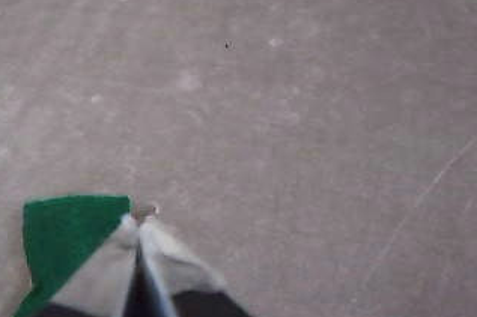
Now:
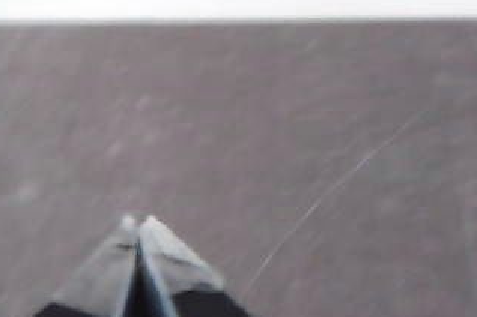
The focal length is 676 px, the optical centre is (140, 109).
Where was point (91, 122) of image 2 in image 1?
[249, 9]
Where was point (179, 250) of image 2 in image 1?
on the gripper
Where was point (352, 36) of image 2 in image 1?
out of view
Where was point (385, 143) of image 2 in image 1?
out of view
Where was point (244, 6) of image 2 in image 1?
out of view
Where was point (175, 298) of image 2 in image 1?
on the gripper
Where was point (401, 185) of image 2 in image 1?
out of view
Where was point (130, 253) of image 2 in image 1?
on the gripper
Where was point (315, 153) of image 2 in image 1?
out of view
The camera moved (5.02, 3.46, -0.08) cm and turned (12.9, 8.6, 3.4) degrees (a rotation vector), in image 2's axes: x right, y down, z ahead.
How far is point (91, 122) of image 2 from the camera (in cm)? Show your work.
In image 1: (249, 9)
Lens distortion: small
With the camera's turn undone = (249, 9) rotated by (-12.9, -8.6, -3.4) degrees = (144, 159)
Shift in x = 144 - 91 = 53 px
Pixels from centre = 144 - 140 = 4 px
Depth = (focal length · move right - pixels from centre · move ahead) / shift = (676 · 5.02 - 4 · (-0.08)) / 53 = (3393.52 - (-0.32)) / 53 = 3393.84 / 53 = 64.0 cm
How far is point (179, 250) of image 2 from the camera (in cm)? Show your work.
In image 1: it moves with the camera, so can't triangulate
Estimated depth ≈ 11.9 cm
